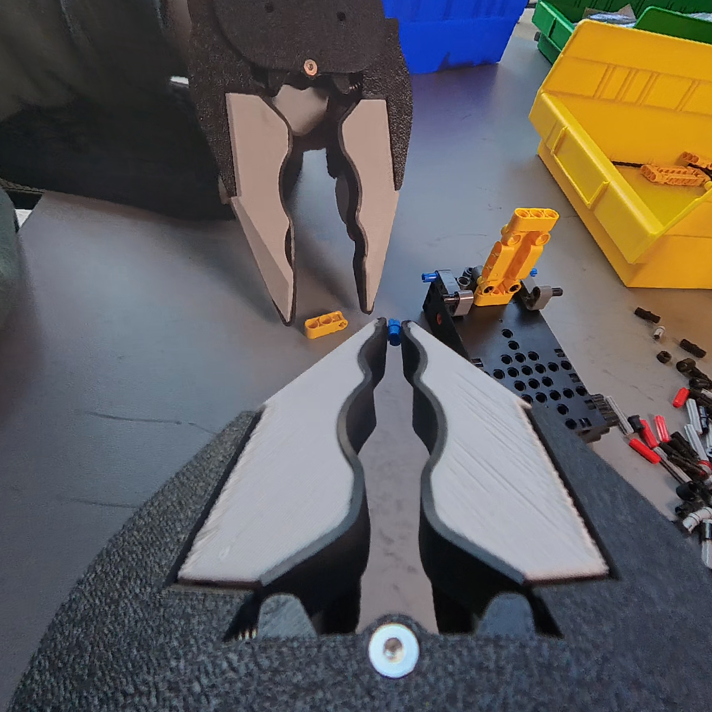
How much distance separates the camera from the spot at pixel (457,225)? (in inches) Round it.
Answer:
Somewhere near 13 in.
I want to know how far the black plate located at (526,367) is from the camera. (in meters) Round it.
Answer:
The black plate located at (526,367) sits about 0.21 m away.
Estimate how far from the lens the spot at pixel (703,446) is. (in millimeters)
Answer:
The camera is 222 mm from the spot at pixel (703,446).
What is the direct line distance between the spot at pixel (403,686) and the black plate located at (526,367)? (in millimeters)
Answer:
Around 187 mm, point to point.
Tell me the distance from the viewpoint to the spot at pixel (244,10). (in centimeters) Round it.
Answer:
About 18 cm.
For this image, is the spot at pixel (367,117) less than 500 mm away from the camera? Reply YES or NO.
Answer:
YES.
